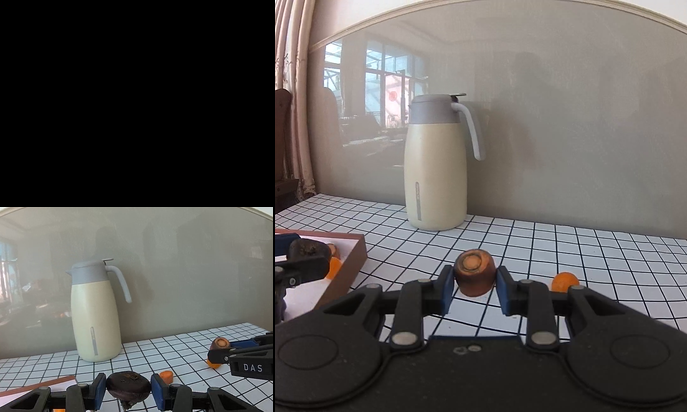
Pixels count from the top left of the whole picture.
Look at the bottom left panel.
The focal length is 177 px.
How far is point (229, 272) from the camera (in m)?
0.606
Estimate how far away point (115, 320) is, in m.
0.479
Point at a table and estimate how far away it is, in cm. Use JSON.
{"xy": [191, 368], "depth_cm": 40.2}
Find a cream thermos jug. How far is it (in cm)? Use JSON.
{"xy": [95, 316], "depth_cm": 43.9}
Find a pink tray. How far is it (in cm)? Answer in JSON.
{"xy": [11, 392], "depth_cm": 28.1}
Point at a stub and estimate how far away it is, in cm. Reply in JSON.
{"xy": [220, 343], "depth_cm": 21.2}
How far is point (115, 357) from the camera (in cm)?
50.2
